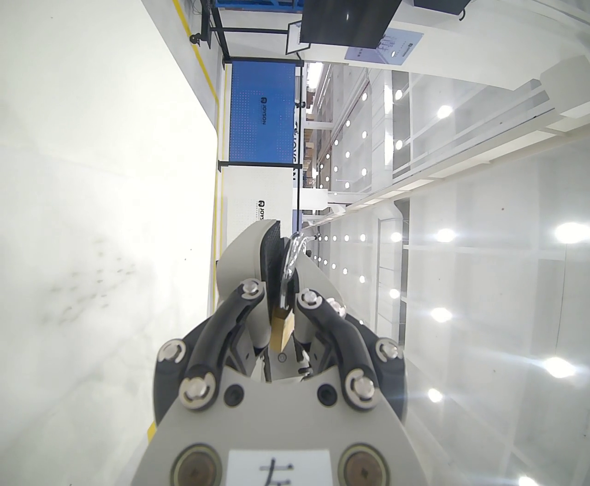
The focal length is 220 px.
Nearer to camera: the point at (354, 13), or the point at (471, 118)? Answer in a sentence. When the point at (354, 13) and the point at (471, 118) are compared by distance to the camera, the closer is the point at (354, 13).
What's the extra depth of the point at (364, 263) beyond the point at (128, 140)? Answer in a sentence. From the viewpoint, the point at (364, 263) is farther than the point at (128, 140) by approximately 8.70 m.
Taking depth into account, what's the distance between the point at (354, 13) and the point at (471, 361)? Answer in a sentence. From the point at (354, 13) to the point at (471, 361) it is 7.27 m.
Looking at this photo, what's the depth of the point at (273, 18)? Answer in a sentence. The picture puts the point at (273, 18) at a depth of 2.34 m.
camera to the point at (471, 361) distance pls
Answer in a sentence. Relative to the camera, the point at (471, 361) sits at a depth of 5.21 m.
